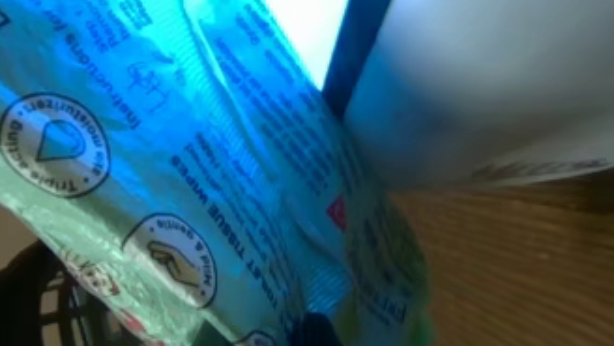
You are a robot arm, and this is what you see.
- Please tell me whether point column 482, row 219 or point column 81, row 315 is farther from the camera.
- Point column 81, row 315 lies farther out.
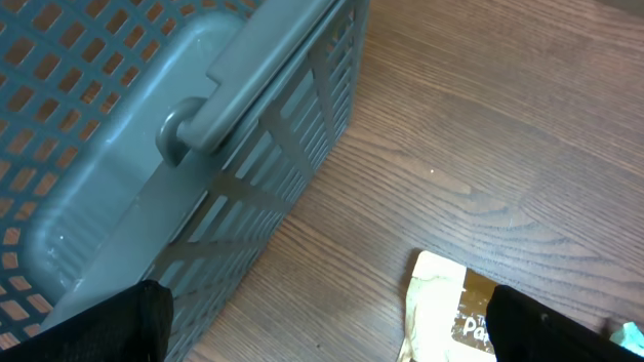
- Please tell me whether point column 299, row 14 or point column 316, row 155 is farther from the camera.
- Point column 316, row 155 lies farther out.
